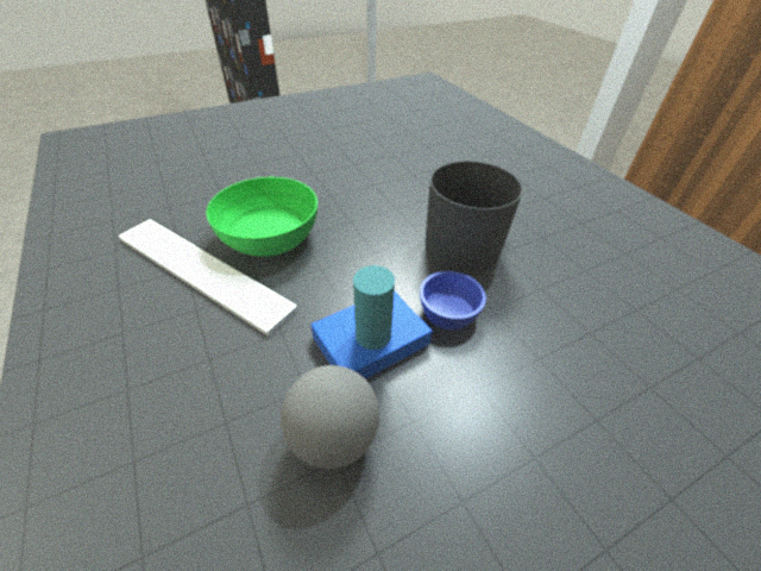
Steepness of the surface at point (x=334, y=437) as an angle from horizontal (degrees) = 51 degrees
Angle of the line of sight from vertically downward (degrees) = 45 degrees
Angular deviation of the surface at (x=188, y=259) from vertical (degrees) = 90 degrees
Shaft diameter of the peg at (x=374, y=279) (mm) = 26 mm
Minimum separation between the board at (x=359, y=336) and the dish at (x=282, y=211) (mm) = 87 mm
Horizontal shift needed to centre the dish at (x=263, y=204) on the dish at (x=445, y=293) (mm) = 191 mm
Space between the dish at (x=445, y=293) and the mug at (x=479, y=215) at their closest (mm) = 21 mm
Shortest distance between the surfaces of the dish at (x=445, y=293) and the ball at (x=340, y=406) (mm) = 83 mm
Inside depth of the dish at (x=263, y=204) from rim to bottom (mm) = 30 mm
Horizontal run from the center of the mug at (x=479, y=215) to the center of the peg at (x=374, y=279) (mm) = 145 mm
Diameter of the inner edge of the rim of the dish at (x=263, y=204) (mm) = 97 mm
